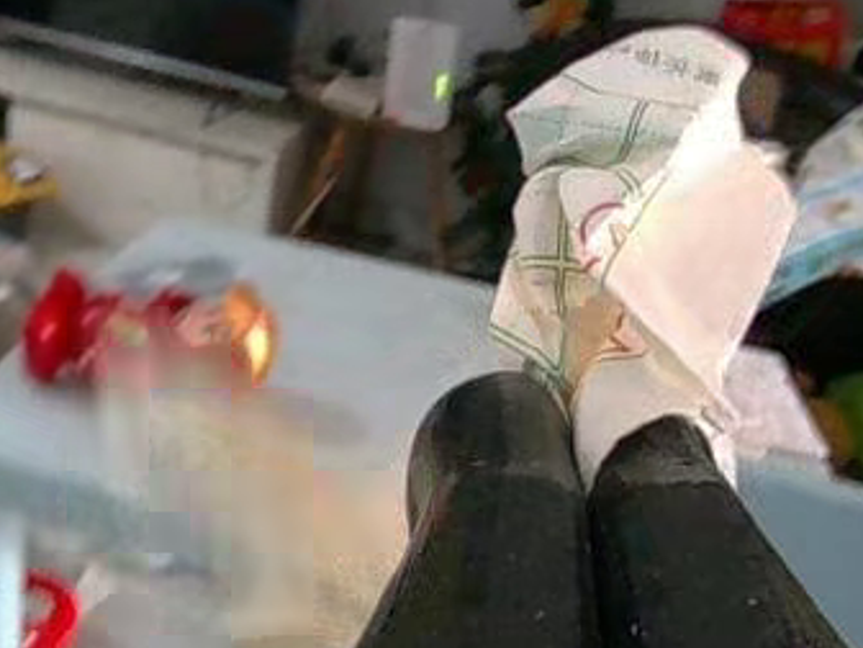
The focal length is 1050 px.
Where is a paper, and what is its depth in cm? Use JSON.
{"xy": [651, 219], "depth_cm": 10.6}
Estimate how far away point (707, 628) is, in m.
0.061
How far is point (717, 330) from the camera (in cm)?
9.9
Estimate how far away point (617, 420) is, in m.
0.089
